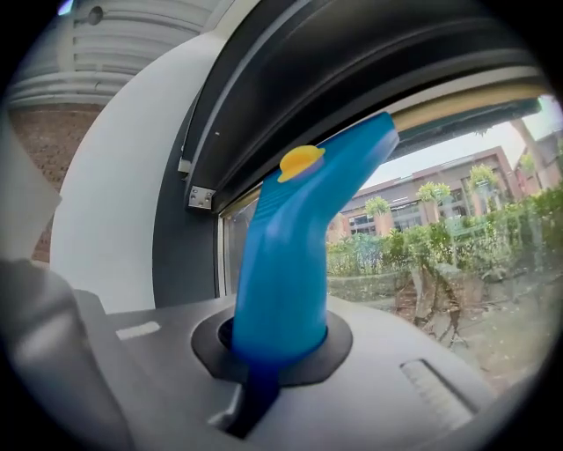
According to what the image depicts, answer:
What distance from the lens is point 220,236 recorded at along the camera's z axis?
0.815ft

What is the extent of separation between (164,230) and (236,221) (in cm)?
12.6

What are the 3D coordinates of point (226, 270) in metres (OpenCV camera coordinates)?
(-0.109, 0.093, 0.241)

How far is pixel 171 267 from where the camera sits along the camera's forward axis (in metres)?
0.178

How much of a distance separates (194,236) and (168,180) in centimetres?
11.6

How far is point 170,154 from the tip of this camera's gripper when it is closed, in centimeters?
29.7

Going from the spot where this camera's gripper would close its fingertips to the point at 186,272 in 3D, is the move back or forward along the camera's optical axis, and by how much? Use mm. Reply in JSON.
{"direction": "forward", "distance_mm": 87}

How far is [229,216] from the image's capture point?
245 millimetres

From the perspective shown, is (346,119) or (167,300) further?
(167,300)

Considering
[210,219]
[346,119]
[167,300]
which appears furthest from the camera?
[210,219]

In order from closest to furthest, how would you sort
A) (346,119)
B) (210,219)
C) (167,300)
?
(346,119) < (167,300) < (210,219)

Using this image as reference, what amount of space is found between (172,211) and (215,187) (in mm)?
88

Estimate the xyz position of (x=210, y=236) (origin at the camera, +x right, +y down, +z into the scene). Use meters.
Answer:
(-0.136, 0.026, 0.236)

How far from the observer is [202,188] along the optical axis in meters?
0.209

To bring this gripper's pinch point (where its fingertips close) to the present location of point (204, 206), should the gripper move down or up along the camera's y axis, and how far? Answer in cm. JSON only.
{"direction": "up", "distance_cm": 8.5}

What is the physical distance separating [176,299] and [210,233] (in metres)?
0.134

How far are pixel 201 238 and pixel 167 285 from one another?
0.102 metres

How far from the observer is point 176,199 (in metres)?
0.201

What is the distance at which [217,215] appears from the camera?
0.251 meters

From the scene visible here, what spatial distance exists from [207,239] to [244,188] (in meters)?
0.137

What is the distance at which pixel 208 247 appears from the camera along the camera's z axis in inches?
9.06

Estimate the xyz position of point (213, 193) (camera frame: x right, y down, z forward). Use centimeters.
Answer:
(-13.0, -5.6, 23.1)

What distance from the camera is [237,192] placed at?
0.175 meters

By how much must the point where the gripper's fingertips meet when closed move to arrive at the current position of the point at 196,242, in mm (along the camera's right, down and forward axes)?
(-148, -18, 109)

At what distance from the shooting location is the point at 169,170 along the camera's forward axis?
0.195 meters

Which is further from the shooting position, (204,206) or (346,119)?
(204,206)
